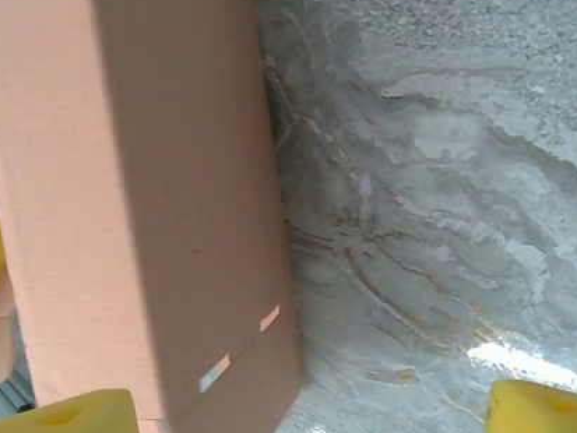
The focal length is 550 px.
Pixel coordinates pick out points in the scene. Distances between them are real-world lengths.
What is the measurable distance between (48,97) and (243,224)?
0.263 feet

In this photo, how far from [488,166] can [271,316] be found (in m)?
0.099

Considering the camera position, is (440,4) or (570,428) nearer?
(570,428)

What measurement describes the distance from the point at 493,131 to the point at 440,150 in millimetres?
18

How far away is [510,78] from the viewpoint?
0.483 feet

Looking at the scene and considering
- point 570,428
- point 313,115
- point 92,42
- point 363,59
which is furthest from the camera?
point 313,115

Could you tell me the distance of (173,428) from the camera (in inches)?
5.79

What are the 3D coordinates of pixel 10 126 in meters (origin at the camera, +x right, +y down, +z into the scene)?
(-0.070, -0.023, 0.139)

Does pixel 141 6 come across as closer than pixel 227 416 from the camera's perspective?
Yes

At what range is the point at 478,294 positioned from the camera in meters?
0.169

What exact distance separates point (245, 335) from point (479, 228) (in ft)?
0.280

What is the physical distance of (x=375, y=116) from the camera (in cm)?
18.4

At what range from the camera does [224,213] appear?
181 millimetres

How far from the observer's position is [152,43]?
147mm

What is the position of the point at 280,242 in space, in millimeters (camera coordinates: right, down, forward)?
(-3, 10, 223)

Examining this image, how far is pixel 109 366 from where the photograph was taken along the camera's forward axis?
146 mm

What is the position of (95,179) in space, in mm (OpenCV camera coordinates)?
(-47, -9, 135)

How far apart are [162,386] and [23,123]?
76 millimetres

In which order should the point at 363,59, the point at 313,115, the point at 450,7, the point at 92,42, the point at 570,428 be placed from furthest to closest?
the point at 313,115 > the point at 363,59 > the point at 450,7 > the point at 92,42 > the point at 570,428

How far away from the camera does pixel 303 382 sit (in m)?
0.242

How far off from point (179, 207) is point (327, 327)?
0.095 metres

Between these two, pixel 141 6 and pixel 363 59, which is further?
pixel 363 59

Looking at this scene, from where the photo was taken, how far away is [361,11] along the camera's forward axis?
179mm
